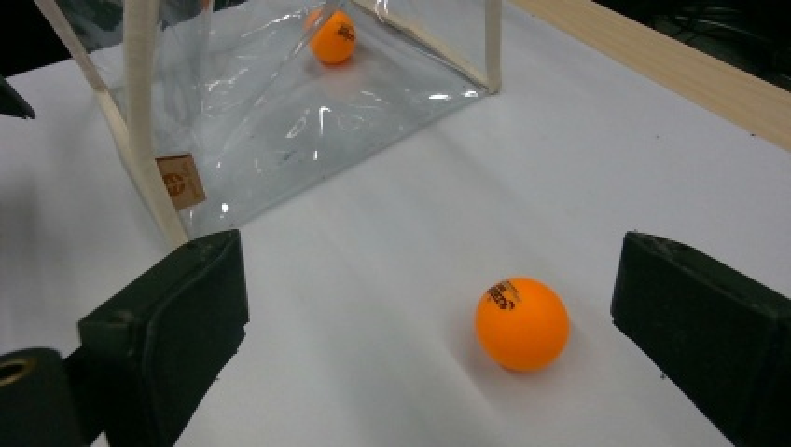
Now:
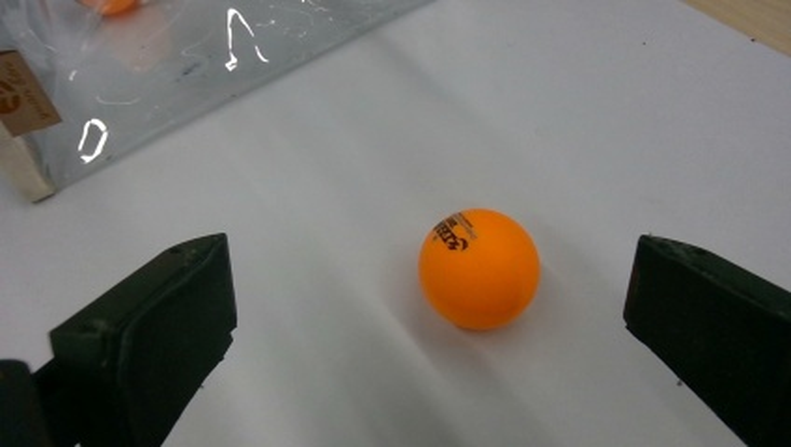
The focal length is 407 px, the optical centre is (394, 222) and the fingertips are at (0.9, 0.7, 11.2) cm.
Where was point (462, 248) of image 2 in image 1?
[510, 307]
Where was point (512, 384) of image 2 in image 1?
[549, 416]
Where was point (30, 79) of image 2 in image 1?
[194, 172]
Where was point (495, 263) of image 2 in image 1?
[535, 319]
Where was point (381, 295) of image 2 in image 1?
[445, 343]
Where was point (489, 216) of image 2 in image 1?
[530, 284]
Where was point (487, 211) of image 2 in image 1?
[529, 279]
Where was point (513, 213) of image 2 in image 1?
[549, 281]
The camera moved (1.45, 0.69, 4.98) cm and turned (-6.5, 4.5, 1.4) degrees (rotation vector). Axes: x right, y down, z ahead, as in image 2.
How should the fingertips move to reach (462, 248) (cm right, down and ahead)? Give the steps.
Same point in image 1: (510, 307)
Lens distortion: small
With the camera's turn undone = (510, 307) rotated by (6.5, -4.5, -1.4) degrees = (476, 256)
Parallax in x = 476 - 462 = 14 px
Pixels from centre = 476 - 394 = 82 px
Depth = (focal length * move right - pixels from centre * move ahead) / parallax = (407 * 1.45 - 82 * 4.98) / 14 = (590.15 - 408.36) / 14 = 181.79 / 14 = 13.0 cm
Right of the camera = (x - centre x) * depth / focal length = (462 - 394) * 13.0 / 407 = 2.2 cm
Down from the camera = (y - centre y) * depth / focal length = (248 - 222) * 13.0 / 407 = 0.8 cm
From the fingertips = (right, down, depth) - fingertips = (2.2, 0.8, 13.0) - (0.9, 0.7, 11.2) = (1.3, 0.1, 1.8) cm
If I closed now, would that point be between the fingertips? no
